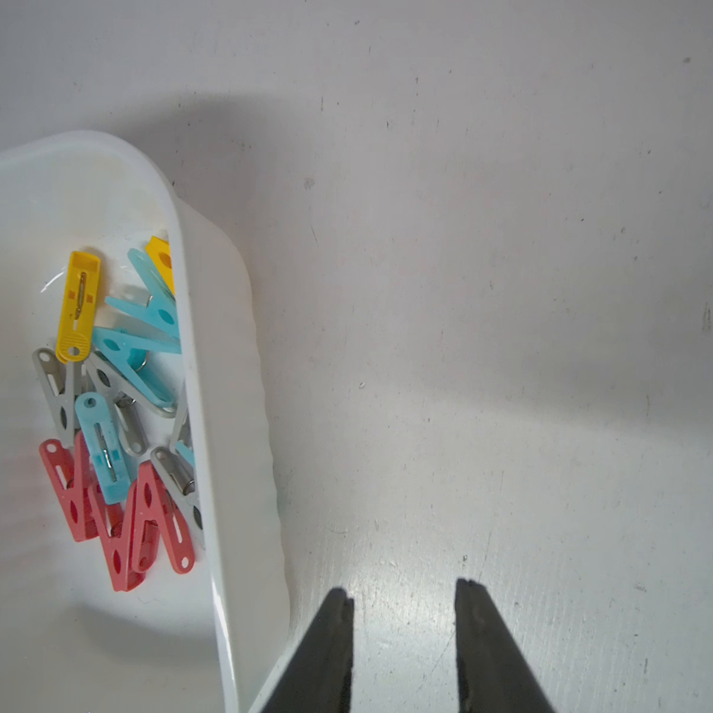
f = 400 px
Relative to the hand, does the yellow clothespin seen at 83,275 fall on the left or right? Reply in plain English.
From the hand's current position, the yellow clothespin seen at 83,275 is to the left.

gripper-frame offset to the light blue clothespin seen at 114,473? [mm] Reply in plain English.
Using the gripper's own axes, the move from the fingertips to the light blue clothespin seen at 114,473 is 129 millimetres left, 49 millimetres down and 95 millimetres forward.

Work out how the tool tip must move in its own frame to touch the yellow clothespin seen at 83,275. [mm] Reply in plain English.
Using the gripper's own axes, the move from the fingertips to the yellow clothespin seen at 83,275 is 150 millimetres left, 33 millimetres up and 142 millimetres forward.

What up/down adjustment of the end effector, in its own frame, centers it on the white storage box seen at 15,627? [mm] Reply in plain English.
Measured in the wrist cam image, the white storage box's vertical distance from the end effector's aim line is 109 millimetres down.

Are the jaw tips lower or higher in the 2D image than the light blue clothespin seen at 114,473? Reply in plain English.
In the 2D image, the jaw tips appear lower than the light blue clothespin seen at 114,473.

